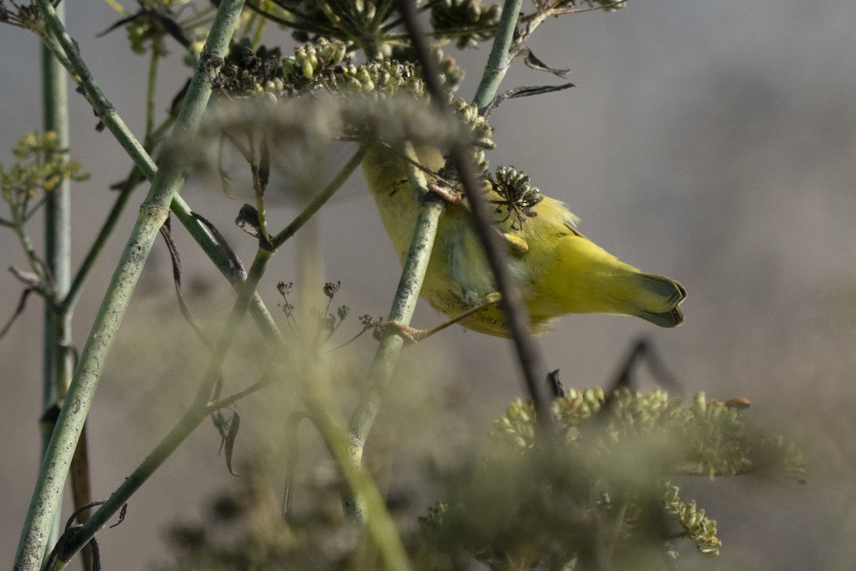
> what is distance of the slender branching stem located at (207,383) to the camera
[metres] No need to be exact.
About 0.35 metres from the camera.
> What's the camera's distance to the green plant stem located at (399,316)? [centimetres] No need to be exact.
About 41 centimetres.
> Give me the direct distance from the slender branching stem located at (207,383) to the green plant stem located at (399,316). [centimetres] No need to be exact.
8 centimetres
